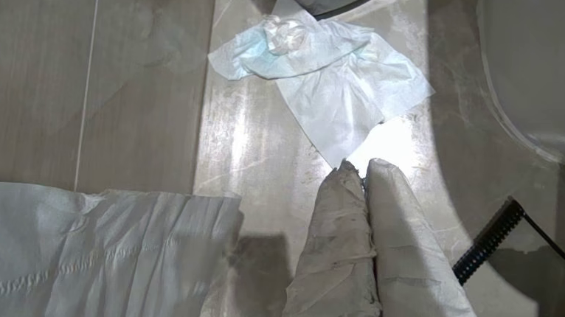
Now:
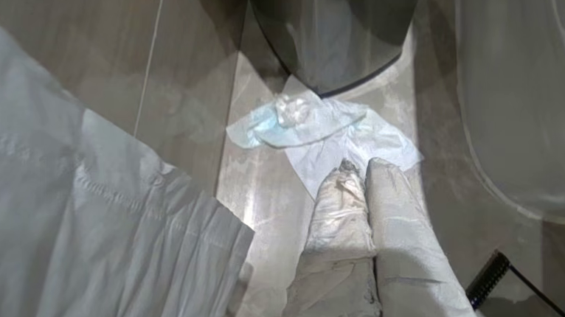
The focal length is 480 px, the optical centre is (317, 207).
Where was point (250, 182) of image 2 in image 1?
[237, 119]
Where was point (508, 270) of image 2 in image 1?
[522, 219]
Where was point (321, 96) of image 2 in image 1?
[317, 17]
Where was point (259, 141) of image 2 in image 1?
[246, 71]
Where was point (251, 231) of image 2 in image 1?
[236, 202]
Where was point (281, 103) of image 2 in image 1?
[271, 26]
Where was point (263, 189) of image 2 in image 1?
[252, 127]
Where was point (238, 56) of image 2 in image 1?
out of view
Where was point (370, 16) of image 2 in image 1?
out of view
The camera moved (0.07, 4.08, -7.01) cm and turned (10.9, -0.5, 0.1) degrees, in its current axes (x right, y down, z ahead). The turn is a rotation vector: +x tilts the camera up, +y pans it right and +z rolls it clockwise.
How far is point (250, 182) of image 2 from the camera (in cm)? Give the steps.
In image 1: (237, 119)
Lens distortion: small
Without the rotation = (237, 119) rotated by (-10.9, 0.5, -0.1) degrees = (243, 211)
Shift in y = 211 - 182 = 29 px
Pixels from centre = 211 - 207 = 4 px
Depth = (focal length * move down - pixels from centre * move ahead) / shift = (480 * 4.08 - 4 * (-7.01)) / 29 = (1958.4 - (-28.04)) / 29 = 1986.44 / 29 = 68.5 cm
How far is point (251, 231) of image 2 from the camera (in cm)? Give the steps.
In image 1: (236, 202)
Lens distortion: small
Without the rotation = (236, 202) rotated by (-10.9, 0.5, -0.1) degrees = (239, 294)
Shift in y = 294 - 231 = 63 px
Pixels from centre = 294 - 207 = 87 px
Depth = (focal length * move down - pixels from centre * move ahead) / shift = (480 * 4.08 - 87 * (-7.01)) / 63 = (1958.4 - (-609.87)) / 63 = 2568.27 / 63 = 40.8 cm
